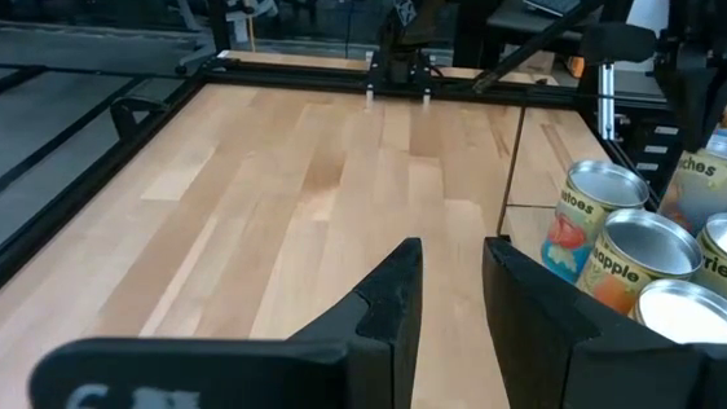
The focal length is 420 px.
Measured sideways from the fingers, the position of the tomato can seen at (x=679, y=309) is 15 cm right.
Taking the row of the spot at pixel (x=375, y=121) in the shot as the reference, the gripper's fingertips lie below it.
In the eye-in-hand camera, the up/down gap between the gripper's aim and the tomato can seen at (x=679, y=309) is 11 cm down.
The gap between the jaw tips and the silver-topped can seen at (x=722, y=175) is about 35 cm.
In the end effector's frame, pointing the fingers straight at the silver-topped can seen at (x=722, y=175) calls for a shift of 25 cm right and 6 cm down.
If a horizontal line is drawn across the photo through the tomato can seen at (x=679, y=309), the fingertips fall above it.
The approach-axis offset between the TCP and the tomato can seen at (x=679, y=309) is 12 cm.
